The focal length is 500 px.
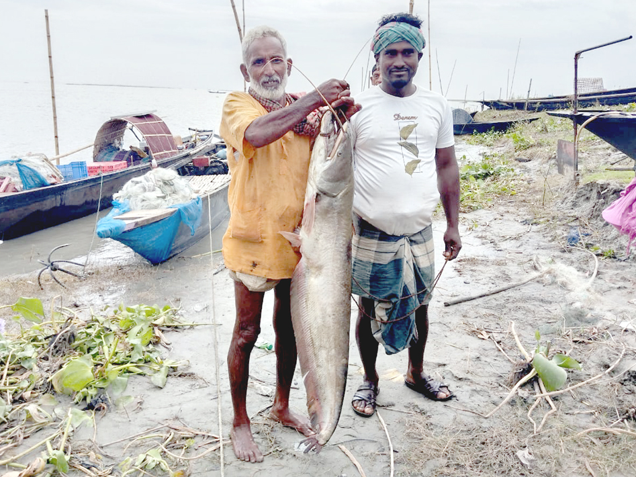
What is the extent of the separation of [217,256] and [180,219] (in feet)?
3.34

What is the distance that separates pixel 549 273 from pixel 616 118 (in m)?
1.79

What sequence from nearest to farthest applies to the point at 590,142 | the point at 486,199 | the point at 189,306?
the point at 189,306
the point at 486,199
the point at 590,142

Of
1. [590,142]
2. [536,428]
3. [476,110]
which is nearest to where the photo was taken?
[536,428]

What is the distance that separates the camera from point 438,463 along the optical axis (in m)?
2.62

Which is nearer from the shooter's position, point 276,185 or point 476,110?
point 276,185

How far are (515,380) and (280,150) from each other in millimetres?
2260

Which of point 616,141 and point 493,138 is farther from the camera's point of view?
point 493,138

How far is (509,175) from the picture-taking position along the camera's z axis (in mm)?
10311

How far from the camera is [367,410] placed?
3056 millimetres

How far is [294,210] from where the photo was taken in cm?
246

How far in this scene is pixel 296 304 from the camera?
243 cm

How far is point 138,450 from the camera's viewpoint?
2.72 meters

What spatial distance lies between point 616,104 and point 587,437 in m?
16.1

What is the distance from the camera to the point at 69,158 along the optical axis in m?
23.4

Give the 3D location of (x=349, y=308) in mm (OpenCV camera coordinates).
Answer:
(154, 345, 2456)

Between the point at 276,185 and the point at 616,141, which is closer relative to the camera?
the point at 276,185

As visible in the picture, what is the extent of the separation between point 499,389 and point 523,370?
22 centimetres

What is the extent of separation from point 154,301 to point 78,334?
2.45 meters

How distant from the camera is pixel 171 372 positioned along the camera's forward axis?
142 inches

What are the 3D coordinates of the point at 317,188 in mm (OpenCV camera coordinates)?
(-4, -224, 2231)

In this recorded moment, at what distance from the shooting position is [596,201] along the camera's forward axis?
6768mm

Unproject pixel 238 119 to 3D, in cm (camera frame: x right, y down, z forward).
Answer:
(-36, -53, 222)
